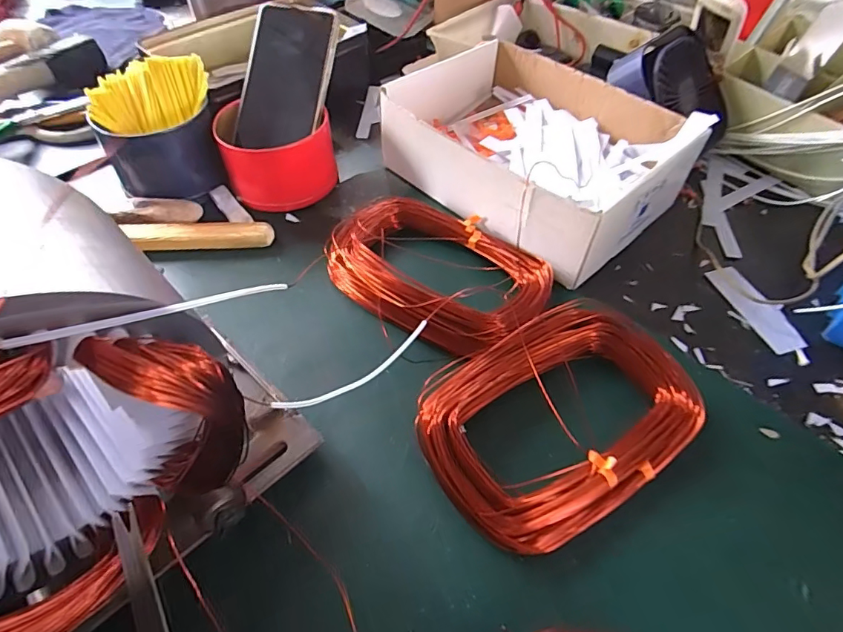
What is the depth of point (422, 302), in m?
0.381
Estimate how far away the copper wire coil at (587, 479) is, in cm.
31.9
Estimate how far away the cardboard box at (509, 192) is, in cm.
45.9
